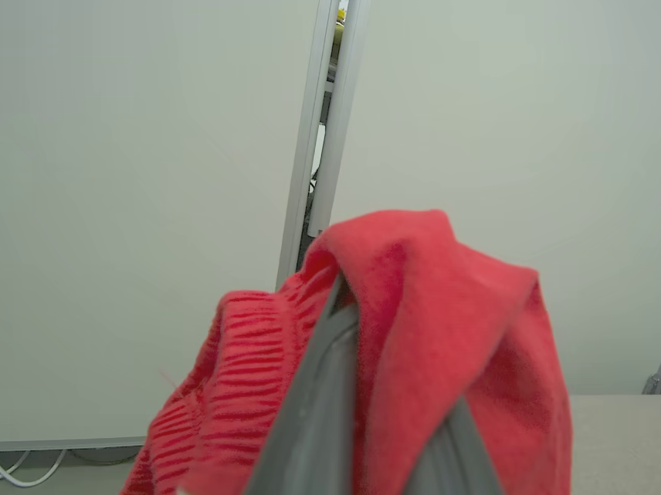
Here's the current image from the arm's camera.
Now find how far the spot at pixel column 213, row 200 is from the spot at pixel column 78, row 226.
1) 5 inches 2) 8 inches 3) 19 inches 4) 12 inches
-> 2
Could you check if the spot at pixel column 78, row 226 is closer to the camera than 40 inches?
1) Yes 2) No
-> 1
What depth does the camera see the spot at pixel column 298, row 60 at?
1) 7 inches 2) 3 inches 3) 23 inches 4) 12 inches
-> 3
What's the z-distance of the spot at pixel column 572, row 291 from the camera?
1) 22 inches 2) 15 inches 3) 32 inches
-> 3
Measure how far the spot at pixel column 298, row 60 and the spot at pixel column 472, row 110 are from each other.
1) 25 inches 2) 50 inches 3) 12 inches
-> 3
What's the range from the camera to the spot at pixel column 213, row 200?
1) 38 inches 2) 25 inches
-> 2
